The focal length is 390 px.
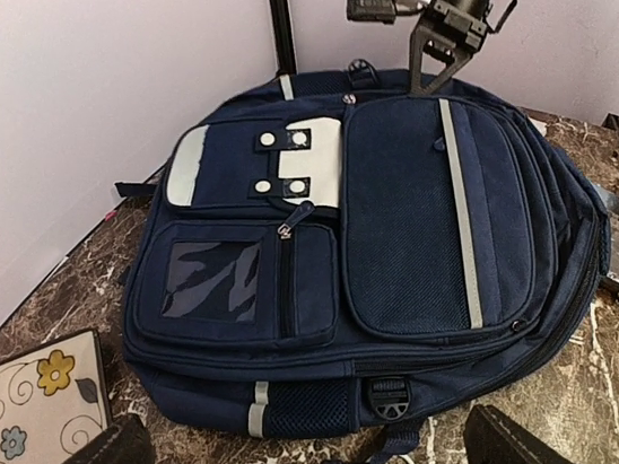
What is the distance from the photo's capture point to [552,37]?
1.860 feet

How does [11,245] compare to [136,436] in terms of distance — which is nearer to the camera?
[136,436]

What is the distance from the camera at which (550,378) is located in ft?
0.893

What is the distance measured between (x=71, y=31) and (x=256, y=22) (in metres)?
0.438

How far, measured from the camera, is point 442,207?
0.956 ft

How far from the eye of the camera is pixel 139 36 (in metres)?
0.491

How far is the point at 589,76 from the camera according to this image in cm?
57.3

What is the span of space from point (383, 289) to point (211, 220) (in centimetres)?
14.6

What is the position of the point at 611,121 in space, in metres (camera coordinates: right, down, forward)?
(0.595, -0.217, 0.580)

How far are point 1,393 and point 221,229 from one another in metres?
0.302

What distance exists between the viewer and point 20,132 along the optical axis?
1.209ft

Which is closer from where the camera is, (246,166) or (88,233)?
(246,166)

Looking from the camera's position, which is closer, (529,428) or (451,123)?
(529,428)

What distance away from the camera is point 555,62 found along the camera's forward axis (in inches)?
23.43

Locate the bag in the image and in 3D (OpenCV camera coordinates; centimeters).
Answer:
[380, 219], at (5.4, -0.9, 29.3)

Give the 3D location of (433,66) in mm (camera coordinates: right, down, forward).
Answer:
(182, -243, 514)

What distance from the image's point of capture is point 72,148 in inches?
17.53

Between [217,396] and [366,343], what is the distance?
0.109 meters
